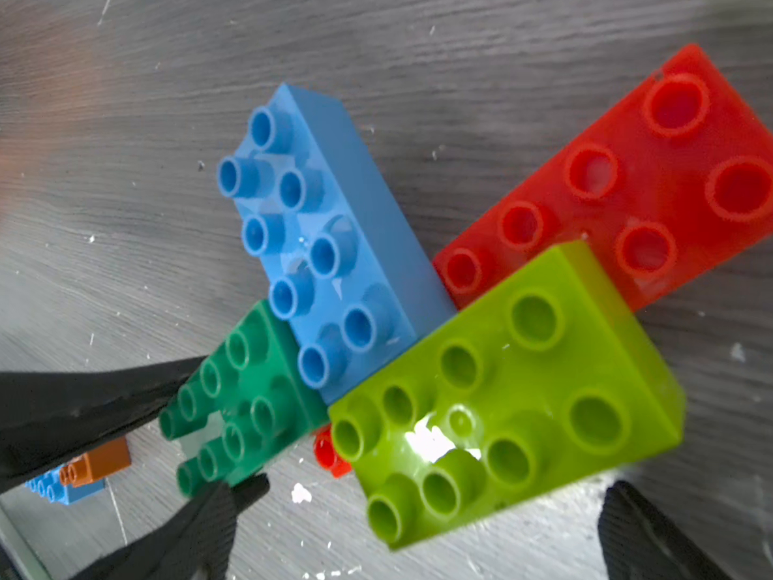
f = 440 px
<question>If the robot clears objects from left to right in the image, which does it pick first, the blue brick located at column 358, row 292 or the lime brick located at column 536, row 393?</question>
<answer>the blue brick</answer>
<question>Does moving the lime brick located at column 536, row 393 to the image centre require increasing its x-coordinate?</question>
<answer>no</answer>
